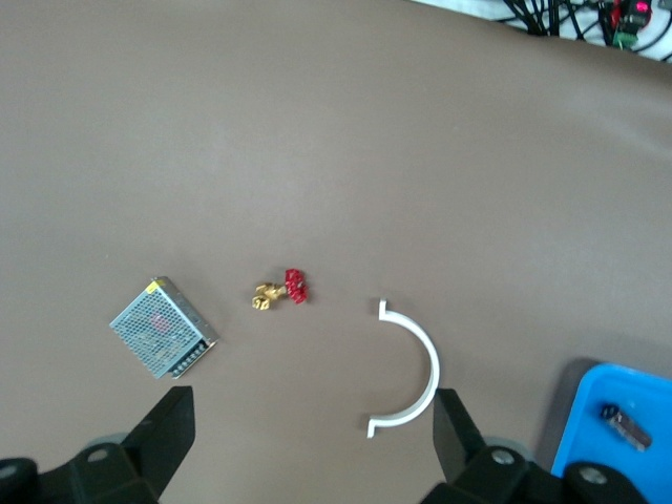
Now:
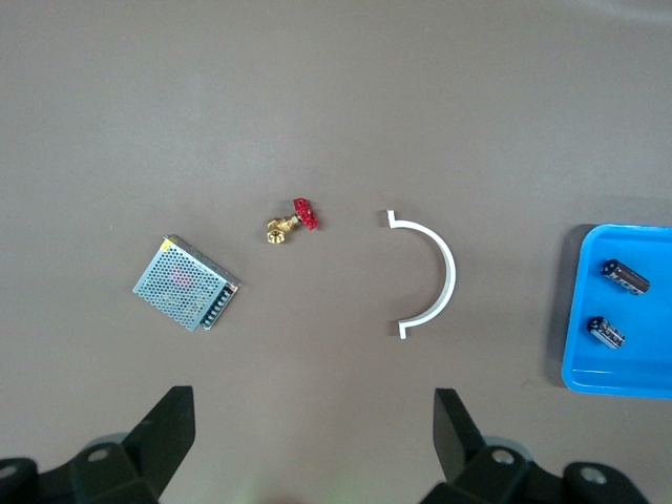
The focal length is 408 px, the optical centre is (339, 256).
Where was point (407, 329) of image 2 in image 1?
[377, 428]
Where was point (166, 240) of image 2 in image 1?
[153, 283]
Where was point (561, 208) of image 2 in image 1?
[565, 335]
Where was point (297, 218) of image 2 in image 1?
[286, 289]
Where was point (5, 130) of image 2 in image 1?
[34, 145]
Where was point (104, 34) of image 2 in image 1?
[146, 75]
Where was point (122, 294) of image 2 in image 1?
[99, 325]
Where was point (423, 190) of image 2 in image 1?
[422, 286]
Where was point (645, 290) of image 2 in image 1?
[647, 445]
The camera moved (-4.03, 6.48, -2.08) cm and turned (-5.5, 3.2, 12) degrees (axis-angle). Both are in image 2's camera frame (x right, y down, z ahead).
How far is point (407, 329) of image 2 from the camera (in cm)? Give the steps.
Match in image 1: (377, 428)
Lens distortion: small
With the camera's turn undone = (377, 428) rotated by (5.5, -3.2, -12) degrees = (383, 374)
Shift in y = 374 − 329 = 45 px
Pixels from centre = 374 − 256 = 118 px
Depth = (focal length × move down − pixels from centre × move ahead) ÷ shift = (408 × 6.48 − 118 × (-2.08)) ÷ 45 = (2643.84 − (-245.44)) ÷ 45 = 2889.28 ÷ 45 = 64.2 cm
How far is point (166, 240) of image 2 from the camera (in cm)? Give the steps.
Match in image 1: (153, 283)
Lens distortion: small
With the camera's turn undone = (153, 283) rotated by (5.5, -3.2, -12) degrees = (132, 286)
Shift in y = 286 − 240 = 46 px
Pixels from centre = 286 − 256 = 30 px
Depth = (focal length × move down − pixels from centre × move ahead) ÷ shift = (408 × 6.48 − 30 × (-2.08)) ÷ 46 = (2643.84 − (-62.4)) ÷ 46 = 2706.24 ÷ 46 = 58.8 cm
